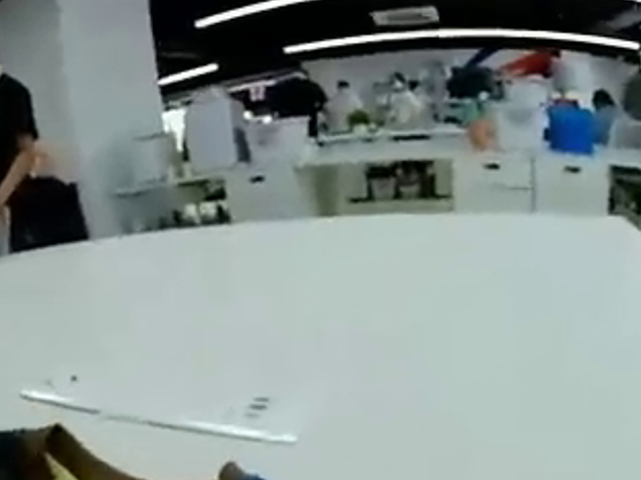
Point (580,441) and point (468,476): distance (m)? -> 0.078 m
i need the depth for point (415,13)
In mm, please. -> 5127 mm
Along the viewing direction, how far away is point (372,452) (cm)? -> 23.5 cm
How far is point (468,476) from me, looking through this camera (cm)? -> 20.4 cm
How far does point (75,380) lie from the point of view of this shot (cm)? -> 35.2 cm
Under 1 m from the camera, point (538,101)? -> no
